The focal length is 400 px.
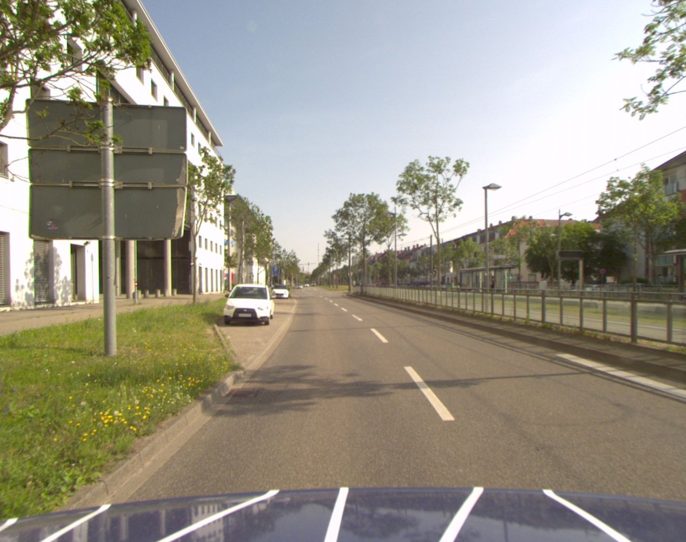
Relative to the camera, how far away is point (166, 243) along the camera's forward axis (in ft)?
24.3

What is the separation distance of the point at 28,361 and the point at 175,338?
12.4 ft

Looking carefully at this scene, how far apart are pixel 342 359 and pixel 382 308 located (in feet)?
52.4

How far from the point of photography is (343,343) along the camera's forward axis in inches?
435

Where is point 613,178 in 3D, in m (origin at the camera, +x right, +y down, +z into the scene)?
(15.23, -5.13, 22.56)

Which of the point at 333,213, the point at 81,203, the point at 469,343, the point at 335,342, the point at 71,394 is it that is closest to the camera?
the point at 71,394

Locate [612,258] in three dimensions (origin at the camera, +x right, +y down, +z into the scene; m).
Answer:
(37.96, -1.69, 56.01)

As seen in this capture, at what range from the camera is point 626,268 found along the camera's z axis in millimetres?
58244

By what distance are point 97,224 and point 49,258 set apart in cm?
1449

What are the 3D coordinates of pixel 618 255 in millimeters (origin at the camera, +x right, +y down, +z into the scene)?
(38465, -2135, 55430)

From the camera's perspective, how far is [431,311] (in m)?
18.7

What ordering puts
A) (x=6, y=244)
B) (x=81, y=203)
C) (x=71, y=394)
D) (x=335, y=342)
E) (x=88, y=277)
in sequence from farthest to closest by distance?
1. (x=88, y=277)
2. (x=6, y=244)
3. (x=335, y=342)
4. (x=81, y=203)
5. (x=71, y=394)

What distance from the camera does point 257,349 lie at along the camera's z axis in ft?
34.0

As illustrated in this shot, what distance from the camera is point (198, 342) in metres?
10.6

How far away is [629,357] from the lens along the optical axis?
23.0 ft

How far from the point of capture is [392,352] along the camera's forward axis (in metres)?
9.19

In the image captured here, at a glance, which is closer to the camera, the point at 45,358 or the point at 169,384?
the point at 169,384

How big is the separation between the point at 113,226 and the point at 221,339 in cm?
490

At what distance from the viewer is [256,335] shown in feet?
42.0

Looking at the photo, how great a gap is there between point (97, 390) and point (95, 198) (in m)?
3.81

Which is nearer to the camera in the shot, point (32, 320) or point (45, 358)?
point (45, 358)

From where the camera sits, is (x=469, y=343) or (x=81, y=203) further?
(x=469, y=343)

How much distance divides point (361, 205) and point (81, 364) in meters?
38.5
